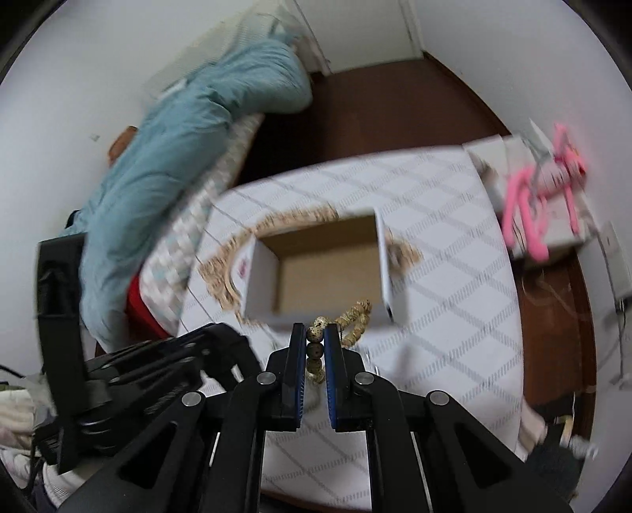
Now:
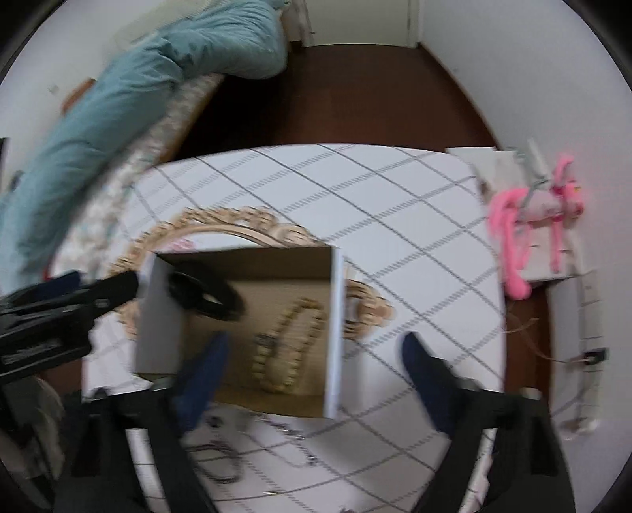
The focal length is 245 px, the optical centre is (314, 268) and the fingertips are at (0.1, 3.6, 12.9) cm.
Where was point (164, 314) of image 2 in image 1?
[261, 282]
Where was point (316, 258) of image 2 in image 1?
[365, 226]
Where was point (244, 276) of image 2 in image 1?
[316, 248]
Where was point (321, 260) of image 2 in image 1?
[368, 224]
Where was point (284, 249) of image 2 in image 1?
[344, 221]
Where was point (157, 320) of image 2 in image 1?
[257, 286]
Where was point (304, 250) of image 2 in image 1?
[357, 219]
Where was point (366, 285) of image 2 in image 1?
[402, 242]
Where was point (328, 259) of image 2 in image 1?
[372, 223]
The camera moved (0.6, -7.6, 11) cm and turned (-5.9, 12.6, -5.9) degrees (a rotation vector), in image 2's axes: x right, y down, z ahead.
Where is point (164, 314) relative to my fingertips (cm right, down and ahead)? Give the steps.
In image 1: (261, 282)
Lens distortion: too large to triangulate
Depth by eye ≈ 20.9 cm
Right of the camera ≈ -15.1 cm
Down from the camera ≈ 4.7 cm
From the fingertips = (right, down, depth) − fingertips = (-15.1, 4.7, 20.9) − (0.1, 3.6, 12.9) = (-15.2, 1.1, 8.0) cm
If I closed now, would that point be between the fingertips? no
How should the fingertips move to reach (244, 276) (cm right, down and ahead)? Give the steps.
In image 1: (316, 248)
Lens distortion: small
With the camera's turn undone = (316, 248) rotated by (5.9, -12.6, 5.9) degrees = (265, 219)
Disparity in y = 219 − 276 = -57 px
Pixels from centre = 219 − 268 = -49 px
Depth = (focal length × move down − pixels from centre × move ahead) ÷ disparity = (245 × (-7.6) − (-49) × 11) ÷ (-57) = (-1862 − (-539)) ÷ (-57) = -1323 ÷ (-57) = 23.2 cm
Right of the camera ≈ -6.8 cm
Down from the camera ≈ 0.8 cm
From the fingertips = (right, down, depth) − fingertips = (-6.8, 0.8, 23.2) − (0.1, 3.6, 12.9) = (-6.9, -2.8, 10.3) cm
If I closed now, would that point be between the fingertips? no
